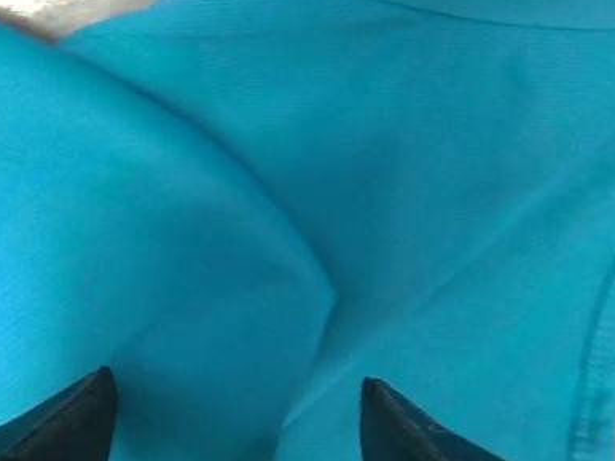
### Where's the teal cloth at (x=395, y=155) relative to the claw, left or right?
right

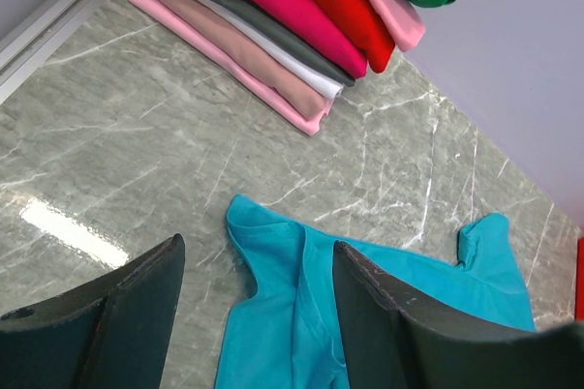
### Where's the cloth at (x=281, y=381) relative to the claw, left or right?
right

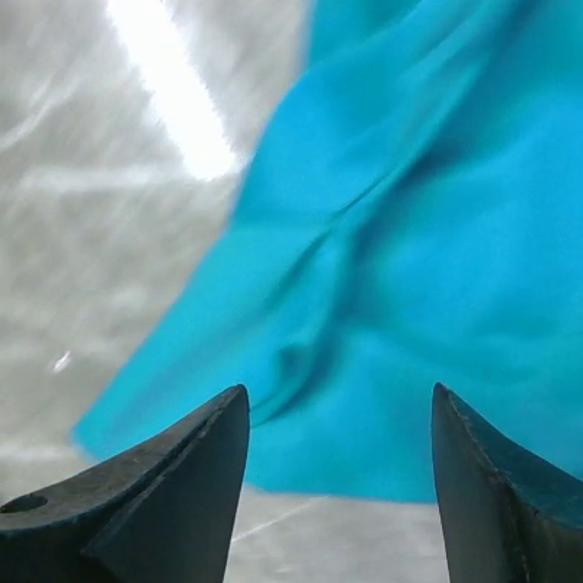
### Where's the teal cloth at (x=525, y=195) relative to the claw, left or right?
right

